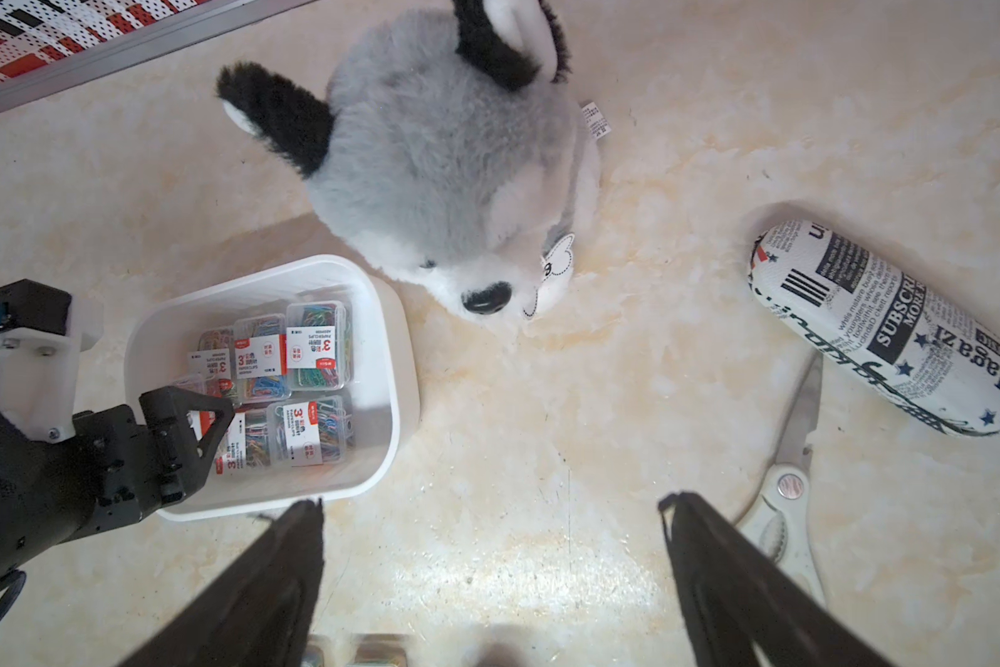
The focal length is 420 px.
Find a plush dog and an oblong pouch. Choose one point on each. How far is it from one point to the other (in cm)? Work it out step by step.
Plush dog: at (440, 150), depth ≈ 13.7 cm
Oblong pouch: at (881, 326), depth ≈ 25.3 cm
Offset in the image plane ≈ 25.8 cm
Depth offset = 25.3 - 13.7 = 11.6 cm
Distance = √(offset in the image plane² + depth offset²) = √(25.8² + 11.6²) = 28.3 cm
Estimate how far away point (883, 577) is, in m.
0.274
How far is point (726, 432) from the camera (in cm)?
30.2
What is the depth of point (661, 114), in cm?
32.6
